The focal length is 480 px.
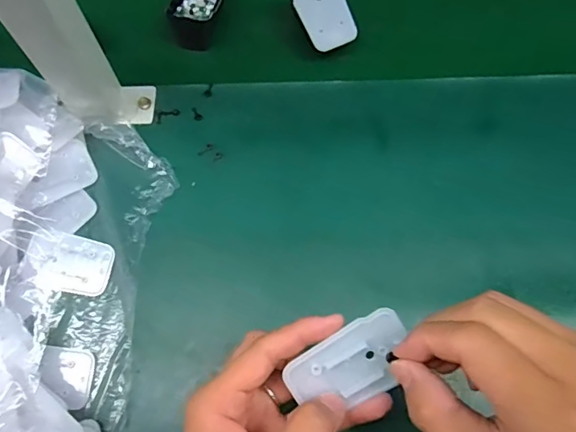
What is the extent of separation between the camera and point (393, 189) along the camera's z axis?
0.402 meters

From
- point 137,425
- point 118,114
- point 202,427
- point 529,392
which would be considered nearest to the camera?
point 529,392

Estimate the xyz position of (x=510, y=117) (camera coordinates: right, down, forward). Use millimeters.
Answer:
(190, -85, 424)

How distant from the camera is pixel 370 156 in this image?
16.08 inches

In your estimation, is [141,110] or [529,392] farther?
[141,110]

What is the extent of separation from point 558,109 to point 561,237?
114 mm

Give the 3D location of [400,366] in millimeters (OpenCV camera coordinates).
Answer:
(53, 72, 231)

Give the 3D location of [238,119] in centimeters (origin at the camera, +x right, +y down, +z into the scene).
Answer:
(-4.4, -8.5, 42.1)

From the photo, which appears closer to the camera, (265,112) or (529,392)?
(529,392)

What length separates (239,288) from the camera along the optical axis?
0.380 meters

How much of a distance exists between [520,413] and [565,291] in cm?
22.0

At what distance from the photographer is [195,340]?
0.366m

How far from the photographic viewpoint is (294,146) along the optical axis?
1.340 ft

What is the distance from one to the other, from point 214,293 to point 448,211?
20.2 cm

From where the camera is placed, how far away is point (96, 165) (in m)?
0.407

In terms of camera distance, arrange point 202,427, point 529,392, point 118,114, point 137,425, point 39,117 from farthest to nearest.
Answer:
1. point 118,114
2. point 39,117
3. point 137,425
4. point 202,427
5. point 529,392

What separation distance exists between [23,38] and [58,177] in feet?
0.365

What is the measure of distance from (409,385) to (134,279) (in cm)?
22.5

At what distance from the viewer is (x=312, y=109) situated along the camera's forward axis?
416 mm

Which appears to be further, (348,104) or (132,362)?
(348,104)

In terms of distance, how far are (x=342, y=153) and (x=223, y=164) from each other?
101mm

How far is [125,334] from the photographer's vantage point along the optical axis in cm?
35.5

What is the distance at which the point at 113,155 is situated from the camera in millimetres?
407
